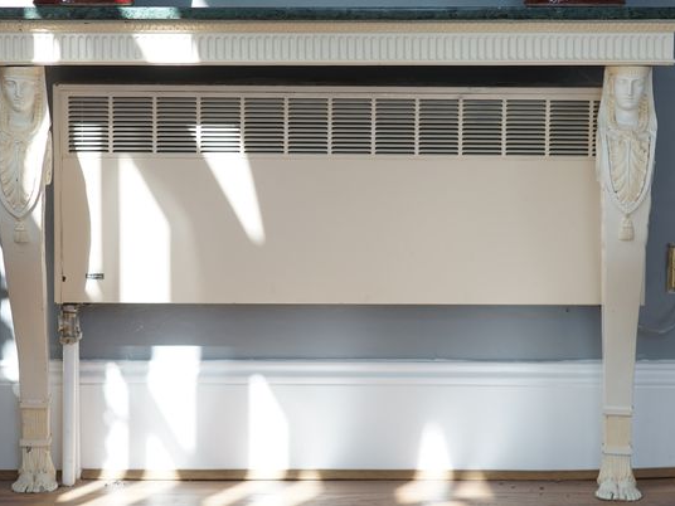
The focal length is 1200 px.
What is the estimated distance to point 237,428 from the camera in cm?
271

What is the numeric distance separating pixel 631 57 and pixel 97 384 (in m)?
1.35

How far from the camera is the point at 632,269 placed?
2.47 meters

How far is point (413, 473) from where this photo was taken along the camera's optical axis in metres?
2.72

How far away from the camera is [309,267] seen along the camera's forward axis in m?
2.58

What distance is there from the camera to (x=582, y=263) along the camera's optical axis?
2.57 m

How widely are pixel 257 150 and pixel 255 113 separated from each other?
0.26 feet

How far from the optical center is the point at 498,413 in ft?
8.90

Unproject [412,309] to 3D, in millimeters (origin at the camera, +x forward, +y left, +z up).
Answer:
(2737, -171, -128)

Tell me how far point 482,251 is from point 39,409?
101 cm

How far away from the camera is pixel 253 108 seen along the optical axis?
2.57 meters

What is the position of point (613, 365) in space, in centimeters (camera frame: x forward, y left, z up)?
(251, -58, -24)

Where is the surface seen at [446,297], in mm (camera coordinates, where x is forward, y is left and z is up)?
(2585, -235, -96)

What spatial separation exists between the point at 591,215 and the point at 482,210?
23 cm

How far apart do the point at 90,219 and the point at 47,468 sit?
0.55 meters

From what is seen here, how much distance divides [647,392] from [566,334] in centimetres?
23

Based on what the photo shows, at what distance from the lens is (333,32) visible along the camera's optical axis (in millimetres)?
2352

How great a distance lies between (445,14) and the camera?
232 cm
